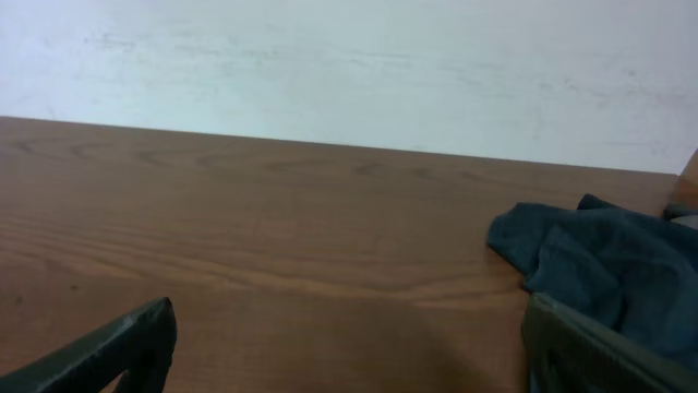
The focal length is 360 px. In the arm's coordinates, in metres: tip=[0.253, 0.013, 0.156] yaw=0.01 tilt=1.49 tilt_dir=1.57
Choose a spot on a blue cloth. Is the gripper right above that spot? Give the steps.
Blue cloth: at (600, 272)
Spot straight below the gripper: below the image
Gap right in the image ≈ 0.220 m
Gap up in the image ≈ 0.162 m
Image right, in the arm's axes = (cos(yaw), sin(yaw)) = (cos(0.01), sin(0.01)) = (1.000, 0.010)
Image up, in the arm's axes = (-sin(yaw), cos(yaw)) = (-0.010, 1.000)
Move = gap right × image right + gap up × image up = 0.220 × (1.000, 0.010) + 0.162 × (-0.010, 1.000) = (0.218, 0.164) m
Goal = tip + move = (0.253, 0.013) + (0.218, 0.164) = (0.471, 0.177) m
Length of the move = √(0.218² + 0.164²) = 0.273 m
Lined up (within 0.02 m)? 0.273 ≥ 0.02, so no
